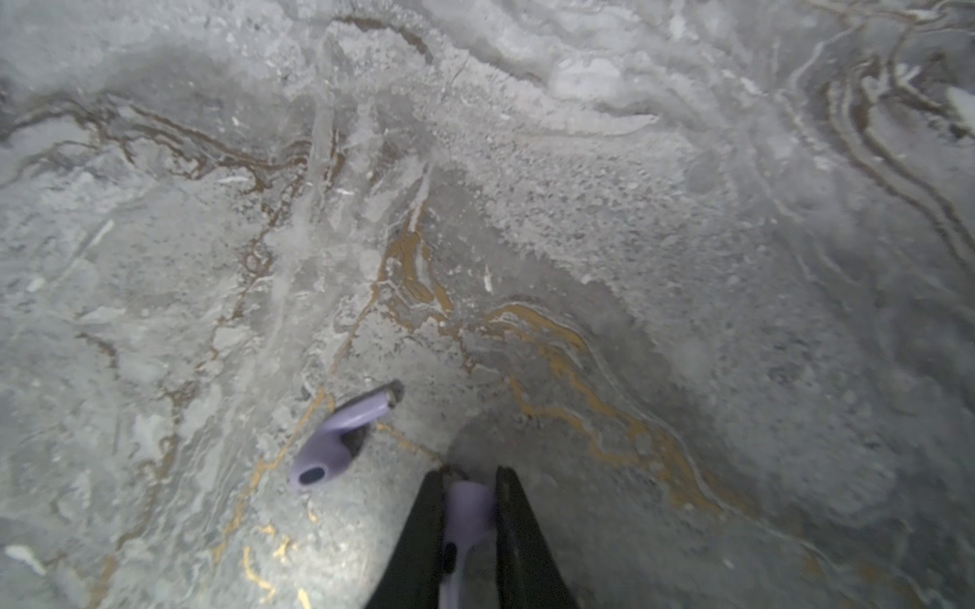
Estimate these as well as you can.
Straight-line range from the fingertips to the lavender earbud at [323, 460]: 4 centimeters.
